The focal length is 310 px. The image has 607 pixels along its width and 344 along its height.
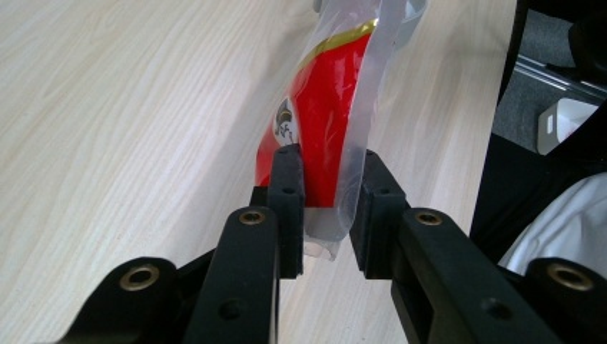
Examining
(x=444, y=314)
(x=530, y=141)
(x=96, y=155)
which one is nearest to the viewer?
(x=444, y=314)

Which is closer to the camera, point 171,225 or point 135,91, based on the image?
point 171,225

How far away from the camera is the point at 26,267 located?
0.249 m

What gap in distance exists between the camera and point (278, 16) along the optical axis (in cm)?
36.3

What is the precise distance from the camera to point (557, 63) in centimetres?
122.2

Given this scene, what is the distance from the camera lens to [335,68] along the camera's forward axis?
0.306ft

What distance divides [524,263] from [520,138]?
3.157 ft

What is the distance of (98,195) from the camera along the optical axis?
27.3cm

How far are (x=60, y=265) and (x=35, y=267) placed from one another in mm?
19

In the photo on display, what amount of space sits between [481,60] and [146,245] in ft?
1.353

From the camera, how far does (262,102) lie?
321 mm

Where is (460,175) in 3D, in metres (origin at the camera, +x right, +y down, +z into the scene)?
(0.159, 0.003, 0.314)

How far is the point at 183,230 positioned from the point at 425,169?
23.7 cm

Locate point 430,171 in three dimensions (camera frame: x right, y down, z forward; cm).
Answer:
(12.7, -0.1, 31.2)

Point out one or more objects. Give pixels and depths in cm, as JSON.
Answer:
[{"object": "red bag", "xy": [322, 122], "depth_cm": 9.7}]

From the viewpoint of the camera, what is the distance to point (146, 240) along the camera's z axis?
0.264 meters

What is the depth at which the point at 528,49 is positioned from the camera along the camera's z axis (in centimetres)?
123.0

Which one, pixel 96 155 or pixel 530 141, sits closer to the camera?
pixel 96 155
